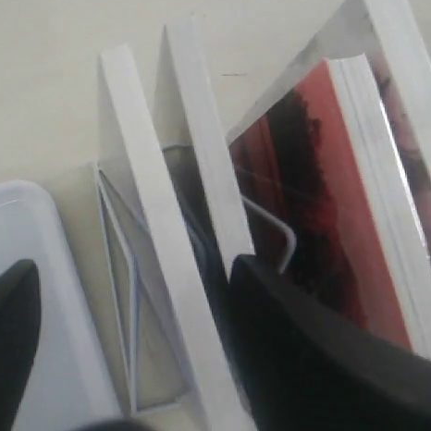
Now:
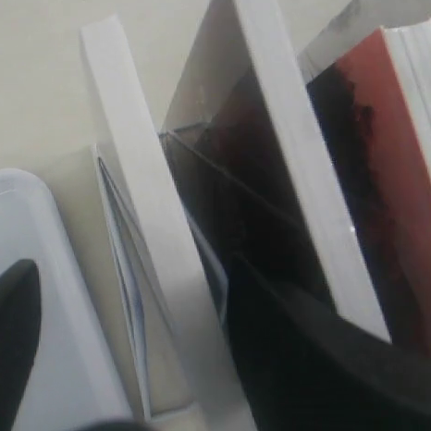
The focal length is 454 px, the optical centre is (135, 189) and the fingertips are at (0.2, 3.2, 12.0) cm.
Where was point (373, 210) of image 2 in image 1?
[321, 201]
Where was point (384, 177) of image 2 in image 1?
[328, 175]
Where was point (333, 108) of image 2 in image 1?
[292, 122]
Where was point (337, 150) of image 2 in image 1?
[296, 156]
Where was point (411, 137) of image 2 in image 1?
[347, 141]
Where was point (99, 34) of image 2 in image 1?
[114, 58]
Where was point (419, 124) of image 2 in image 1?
[353, 132]
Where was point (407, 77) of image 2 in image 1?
[344, 96]
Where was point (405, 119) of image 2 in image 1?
[343, 128]
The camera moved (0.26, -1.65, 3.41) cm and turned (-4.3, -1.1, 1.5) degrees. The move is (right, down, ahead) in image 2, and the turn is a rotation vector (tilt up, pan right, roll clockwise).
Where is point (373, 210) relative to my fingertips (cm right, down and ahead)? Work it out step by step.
Match in image 1: (321, 201)
Lens distortion: small
Without the rotation = (321, 201) rotated by (4.3, 1.1, -1.5) degrees = (331, 162)
Disparity in y = 162 − 210 = -48 px
Pixels from centre = 162 − 189 = -27 px
Depth = (focal length × move down − pixels from centre × move ahead) ÷ disparity = (454 × (-1.65) − (-27) × 3.41) ÷ (-48) = (-749.1 − (-92.07)) ÷ (-48) = -657.03 ÷ (-48) = 13.7 cm
Right of the camera = (x − centre x) × depth ÷ focal length = (373 − 135) × 13.7 ÷ 454 = 7.2 cm
Down from the camera = (y − centre y) × depth ÷ focal length = (210 − 189) × 13.7 ÷ 454 = 0.6 cm
Offset = (right, down, depth) − fingertips = (7.2, 0.6, 13.7) − (0.2, 3.2, 12.0) = (7.0, -2.6, 1.7) cm
If I closed now, would that point be between the fingertips? no
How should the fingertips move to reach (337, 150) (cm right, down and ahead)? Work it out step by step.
Match in image 1: (296, 156)
Lens distortion: small
Without the rotation = (296, 156) rotated by (4.3, 1.1, -1.5) degrees = (306, 117)
Disparity in y = 117 − 150 = -33 px
Pixels from centre = 117 − 189 = -72 px
Depth = (focal length × move down − pixels from centre × move ahead) ÷ disparity = (454 × (-1.65) − (-72) × 3.41) ÷ (-33) = (-749.1 − (-245.52)) ÷ (-33) = -503.58 ÷ (-33) = 15.3 cm
Right of the camera = (x − centre x) × depth ÷ focal length = (337 − 135) × 15.3 ÷ 454 = 6.8 cm
Down from the camera = (y − centre y) × depth ÷ focal length = (150 − 189) × 15.3 ÷ 454 = -1.3 cm
Offset = (right, down, depth) − fingertips = (6.8, -1.3, 15.3) − (0.2, 3.2, 12.0) = (6.6, -4.5, 3.3) cm
If I closed now, would that point be between the fingertips? no
